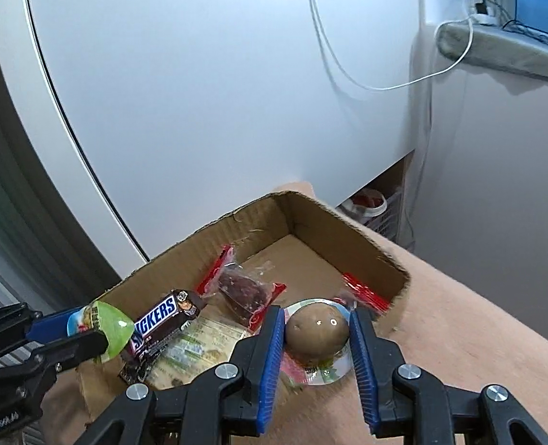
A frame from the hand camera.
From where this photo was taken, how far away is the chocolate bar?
The chocolate bar sits about 20.8 cm away.
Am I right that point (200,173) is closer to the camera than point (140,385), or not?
No
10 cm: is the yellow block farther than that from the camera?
There isn't a yellow block in this view.
